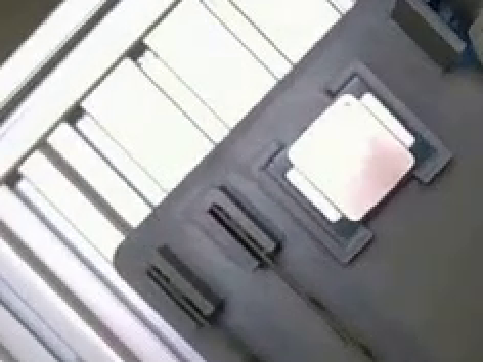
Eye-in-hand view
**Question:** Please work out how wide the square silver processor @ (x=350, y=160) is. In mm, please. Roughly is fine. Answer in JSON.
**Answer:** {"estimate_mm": 50}

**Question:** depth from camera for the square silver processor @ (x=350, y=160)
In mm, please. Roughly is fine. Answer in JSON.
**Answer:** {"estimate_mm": 333}

